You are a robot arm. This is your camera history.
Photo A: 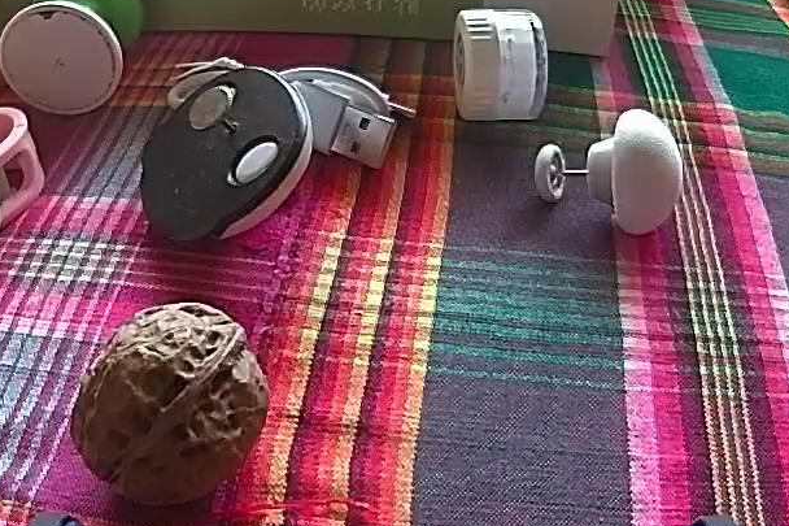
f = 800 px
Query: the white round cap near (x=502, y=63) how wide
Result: 0.022 meters
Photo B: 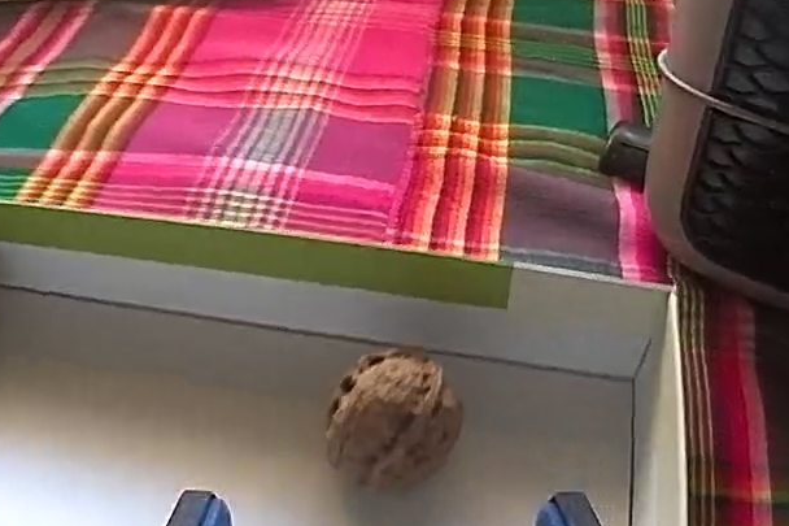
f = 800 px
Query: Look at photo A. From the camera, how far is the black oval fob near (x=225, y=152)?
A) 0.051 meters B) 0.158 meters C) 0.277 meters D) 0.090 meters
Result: B
